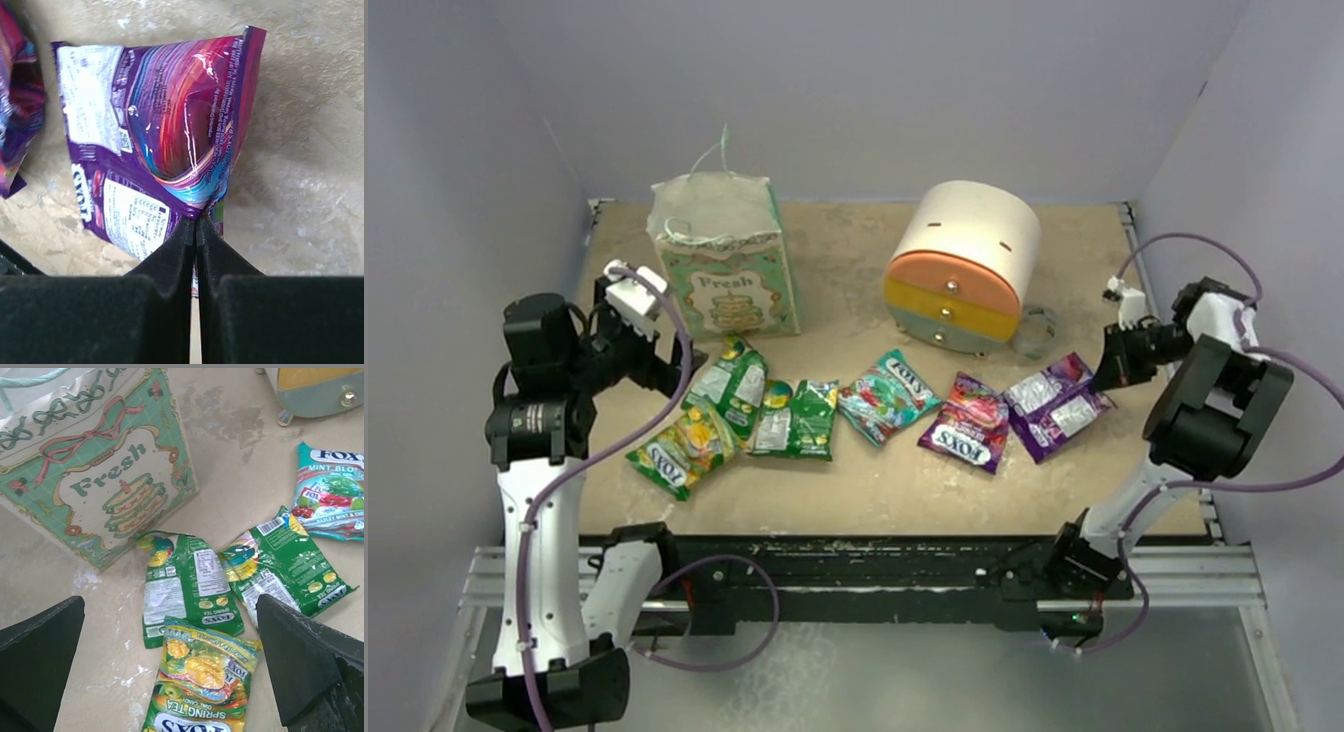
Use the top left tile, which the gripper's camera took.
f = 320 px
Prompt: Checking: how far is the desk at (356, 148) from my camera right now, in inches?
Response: 6.2 inches from the camera.

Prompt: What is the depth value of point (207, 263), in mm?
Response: It's about 87 millimeters away.

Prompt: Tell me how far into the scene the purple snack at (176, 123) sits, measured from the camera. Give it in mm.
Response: About 132 millimeters.

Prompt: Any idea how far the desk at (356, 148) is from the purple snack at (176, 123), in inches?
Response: It comes to 3.7 inches.

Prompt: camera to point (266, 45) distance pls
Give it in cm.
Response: 15.8 centimeters.

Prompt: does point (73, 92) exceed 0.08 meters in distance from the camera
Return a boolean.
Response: true

